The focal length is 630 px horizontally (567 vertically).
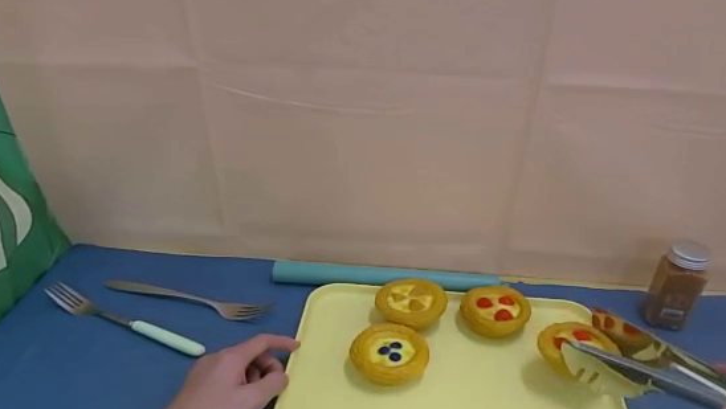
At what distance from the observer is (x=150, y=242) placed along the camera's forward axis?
760 mm

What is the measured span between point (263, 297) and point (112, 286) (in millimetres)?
164

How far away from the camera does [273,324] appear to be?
645 mm

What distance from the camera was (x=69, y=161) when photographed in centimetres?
69.1

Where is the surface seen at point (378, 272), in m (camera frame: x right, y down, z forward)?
(0.019, 0.089, 0.741)

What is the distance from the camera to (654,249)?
27.84 inches

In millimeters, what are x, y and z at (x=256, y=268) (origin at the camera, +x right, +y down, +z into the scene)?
(-122, 83, 744)

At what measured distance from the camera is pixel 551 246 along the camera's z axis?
718 millimetres

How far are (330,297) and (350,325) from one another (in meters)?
0.043

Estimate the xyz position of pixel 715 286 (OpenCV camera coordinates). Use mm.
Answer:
(439, 114, 740)

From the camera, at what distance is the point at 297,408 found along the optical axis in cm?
54.8

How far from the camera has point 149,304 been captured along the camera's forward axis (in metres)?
0.678

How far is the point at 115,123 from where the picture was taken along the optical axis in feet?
2.169

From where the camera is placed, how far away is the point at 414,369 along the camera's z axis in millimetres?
568

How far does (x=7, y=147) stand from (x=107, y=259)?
176 mm

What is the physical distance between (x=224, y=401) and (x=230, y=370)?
0.032 m

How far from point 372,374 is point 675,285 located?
0.336 metres
